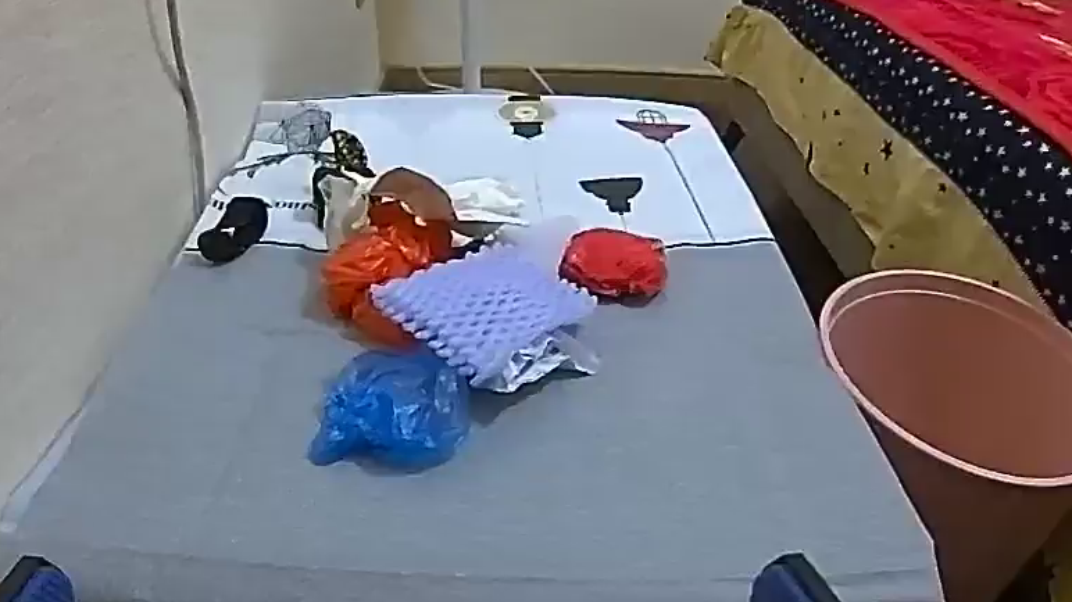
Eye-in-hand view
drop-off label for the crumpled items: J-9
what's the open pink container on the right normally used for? it looks like a bin, which is normally used for holding rubbish.
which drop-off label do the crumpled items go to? label J-9
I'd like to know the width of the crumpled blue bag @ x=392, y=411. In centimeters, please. Somewhere near 8.2cm.
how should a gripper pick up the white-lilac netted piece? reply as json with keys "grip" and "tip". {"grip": "gentle pinch", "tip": "it looks soft and squishy, so close slowly and avoid tearing the mesh"}
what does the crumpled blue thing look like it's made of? it looks like thin, shiny plastic.
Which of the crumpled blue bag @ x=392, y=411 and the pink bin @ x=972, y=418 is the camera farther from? That would be the pink bin.
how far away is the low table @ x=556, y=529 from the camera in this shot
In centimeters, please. Its depth is about 40.4cm.
